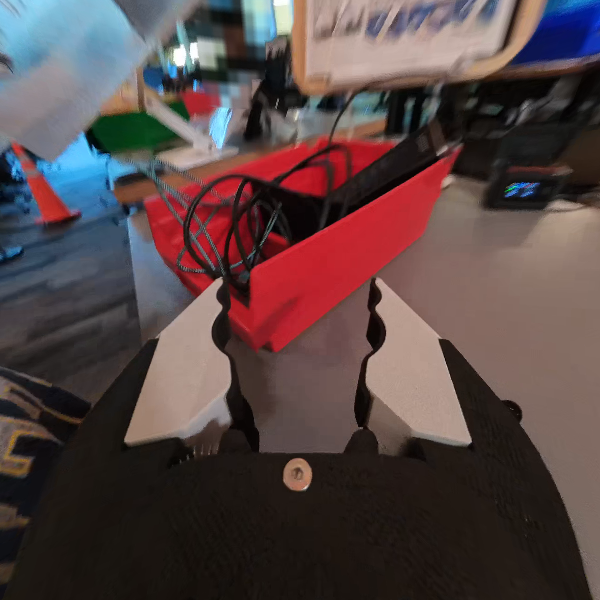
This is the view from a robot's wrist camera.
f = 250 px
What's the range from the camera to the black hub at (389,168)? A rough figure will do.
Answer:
287mm
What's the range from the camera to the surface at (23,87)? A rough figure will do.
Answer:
176mm
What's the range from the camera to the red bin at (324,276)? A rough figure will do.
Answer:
209mm
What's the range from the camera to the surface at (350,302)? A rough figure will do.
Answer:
270mm
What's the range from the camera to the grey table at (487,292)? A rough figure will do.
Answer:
258mm
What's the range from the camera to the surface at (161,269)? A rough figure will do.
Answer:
365mm
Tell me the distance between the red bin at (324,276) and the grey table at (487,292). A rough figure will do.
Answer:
178mm
